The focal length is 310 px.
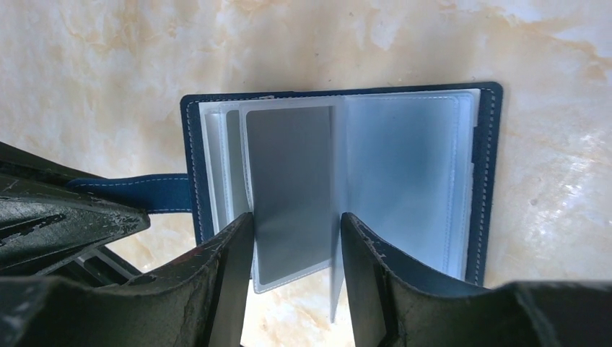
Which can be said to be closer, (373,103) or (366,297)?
(366,297)

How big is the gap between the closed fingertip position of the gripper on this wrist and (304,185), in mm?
16

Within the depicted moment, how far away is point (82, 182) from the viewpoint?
144mm

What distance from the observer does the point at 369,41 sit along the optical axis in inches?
6.14

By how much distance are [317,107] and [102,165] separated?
24.0 cm

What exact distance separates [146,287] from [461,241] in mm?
144

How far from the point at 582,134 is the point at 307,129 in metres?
0.114

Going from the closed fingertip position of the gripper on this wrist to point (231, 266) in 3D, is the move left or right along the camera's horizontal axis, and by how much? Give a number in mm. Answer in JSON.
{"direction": "left", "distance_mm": 20}

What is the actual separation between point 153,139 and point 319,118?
161 mm

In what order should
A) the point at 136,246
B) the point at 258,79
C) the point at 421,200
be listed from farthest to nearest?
the point at 136,246
the point at 258,79
the point at 421,200

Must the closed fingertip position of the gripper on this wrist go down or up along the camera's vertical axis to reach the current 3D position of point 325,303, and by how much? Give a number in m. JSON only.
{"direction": "down", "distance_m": 0.064}

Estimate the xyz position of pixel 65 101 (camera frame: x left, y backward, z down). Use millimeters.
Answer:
(225, -288, -69)

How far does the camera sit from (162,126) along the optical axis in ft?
0.776

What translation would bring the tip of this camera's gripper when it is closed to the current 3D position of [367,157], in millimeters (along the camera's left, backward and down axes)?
(-37, -17, -30)

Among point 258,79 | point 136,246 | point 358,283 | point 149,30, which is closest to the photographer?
point 358,283

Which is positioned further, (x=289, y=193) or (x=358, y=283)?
(x=289, y=193)

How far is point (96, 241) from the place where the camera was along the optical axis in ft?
0.500

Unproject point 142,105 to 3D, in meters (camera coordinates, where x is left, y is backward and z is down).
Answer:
(0.127, -0.241, -0.055)

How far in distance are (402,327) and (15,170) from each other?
0.538 feet

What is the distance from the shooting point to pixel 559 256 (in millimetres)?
140

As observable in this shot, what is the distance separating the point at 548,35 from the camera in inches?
4.90

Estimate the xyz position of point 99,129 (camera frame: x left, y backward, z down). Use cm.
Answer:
(18.3, -27.4, -4.1)

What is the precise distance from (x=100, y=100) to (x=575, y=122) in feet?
1.050

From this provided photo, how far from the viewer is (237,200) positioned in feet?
0.538

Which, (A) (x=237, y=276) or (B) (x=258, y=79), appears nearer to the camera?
(A) (x=237, y=276)

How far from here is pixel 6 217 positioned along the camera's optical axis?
0.129 metres

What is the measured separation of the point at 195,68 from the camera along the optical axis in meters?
0.209
